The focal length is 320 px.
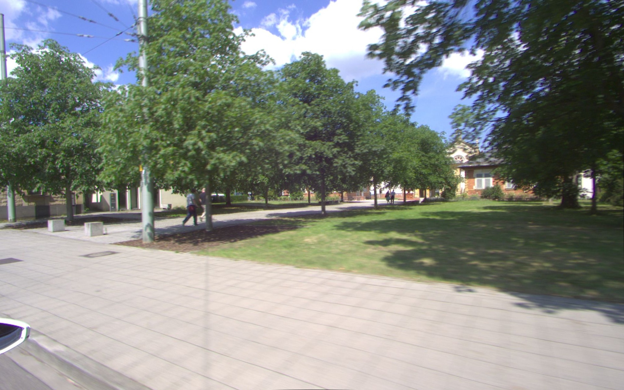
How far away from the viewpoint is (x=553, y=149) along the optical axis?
39.7 ft

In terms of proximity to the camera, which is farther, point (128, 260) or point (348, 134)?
point (348, 134)

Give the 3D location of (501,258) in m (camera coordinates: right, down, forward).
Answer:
(3.59, 1.04, 6.06)

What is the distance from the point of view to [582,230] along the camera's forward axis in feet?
32.2

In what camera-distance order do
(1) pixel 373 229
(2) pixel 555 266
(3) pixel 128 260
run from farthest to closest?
1. (1) pixel 373 229
2. (3) pixel 128 260
3. (2) pixel 555 266

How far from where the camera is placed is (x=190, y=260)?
7.02m

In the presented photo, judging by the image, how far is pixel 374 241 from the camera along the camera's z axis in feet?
27.8

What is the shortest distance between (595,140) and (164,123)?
1351 cm

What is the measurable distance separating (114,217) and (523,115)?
2305 centimetres

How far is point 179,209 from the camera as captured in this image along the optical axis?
2819cm

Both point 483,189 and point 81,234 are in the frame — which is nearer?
point 81,234

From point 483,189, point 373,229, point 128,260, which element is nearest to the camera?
point 128,260

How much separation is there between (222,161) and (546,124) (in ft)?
35.4

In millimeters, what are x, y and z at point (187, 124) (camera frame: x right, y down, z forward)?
(-3982, -2349, 10196)

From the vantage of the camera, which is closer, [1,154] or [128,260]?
[128,260]

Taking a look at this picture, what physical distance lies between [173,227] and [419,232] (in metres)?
10.8

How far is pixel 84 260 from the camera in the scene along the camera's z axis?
23.8 feet

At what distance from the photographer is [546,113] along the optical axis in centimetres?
952

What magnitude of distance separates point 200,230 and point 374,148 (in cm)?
908

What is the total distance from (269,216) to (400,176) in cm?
1330

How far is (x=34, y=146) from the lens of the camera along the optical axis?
617 inches

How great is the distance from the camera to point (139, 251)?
8.30m

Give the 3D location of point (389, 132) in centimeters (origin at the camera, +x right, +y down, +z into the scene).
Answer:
(600, -511, 2476)
